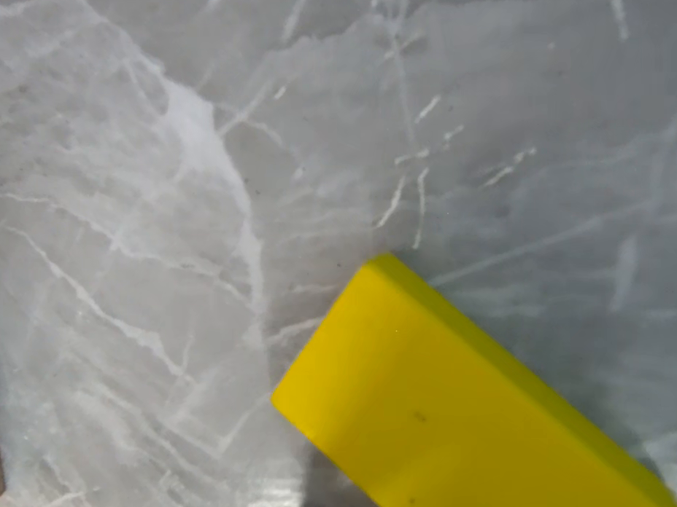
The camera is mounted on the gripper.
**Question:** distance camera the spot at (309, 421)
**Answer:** 81 millimetres.

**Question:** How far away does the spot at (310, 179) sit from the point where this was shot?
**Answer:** 94 millimetres.

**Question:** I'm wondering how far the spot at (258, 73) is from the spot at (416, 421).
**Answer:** 66 millimetres.

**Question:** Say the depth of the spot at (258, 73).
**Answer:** 96 millimetres.

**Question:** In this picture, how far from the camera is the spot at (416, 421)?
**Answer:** 75 millimetres.

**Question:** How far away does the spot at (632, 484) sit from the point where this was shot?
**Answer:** 67 millimetres.

